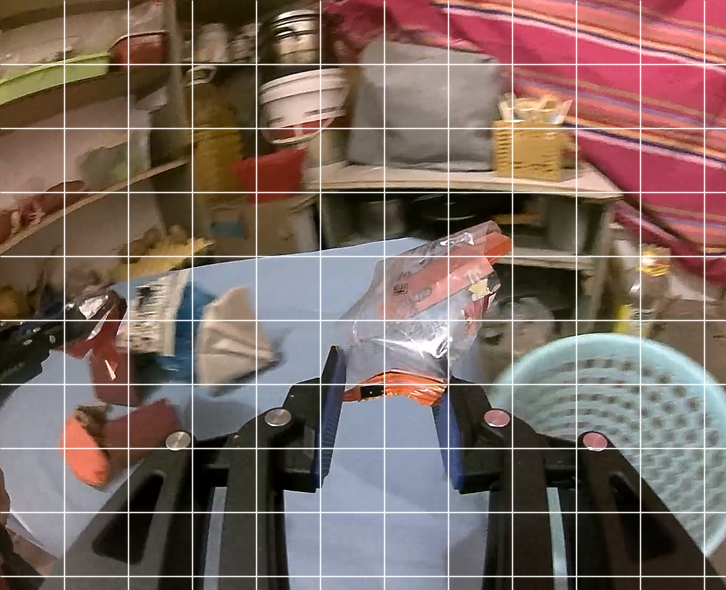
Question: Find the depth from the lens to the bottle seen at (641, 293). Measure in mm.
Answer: 746

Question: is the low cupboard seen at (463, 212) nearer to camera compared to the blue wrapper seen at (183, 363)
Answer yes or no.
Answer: No

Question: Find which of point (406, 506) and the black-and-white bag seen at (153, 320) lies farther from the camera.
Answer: black-and-white bag seen at (153, 320)

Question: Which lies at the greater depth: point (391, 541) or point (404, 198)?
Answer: point (404, 198)

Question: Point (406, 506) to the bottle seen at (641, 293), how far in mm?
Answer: 985

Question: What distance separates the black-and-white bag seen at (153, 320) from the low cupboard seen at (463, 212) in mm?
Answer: 744

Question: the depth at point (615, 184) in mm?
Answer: 795

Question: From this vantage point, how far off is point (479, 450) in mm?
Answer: 70

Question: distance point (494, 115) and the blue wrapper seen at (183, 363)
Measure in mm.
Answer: 783

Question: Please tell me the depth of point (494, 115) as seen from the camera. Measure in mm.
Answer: 659

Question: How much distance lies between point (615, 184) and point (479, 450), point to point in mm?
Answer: 1126

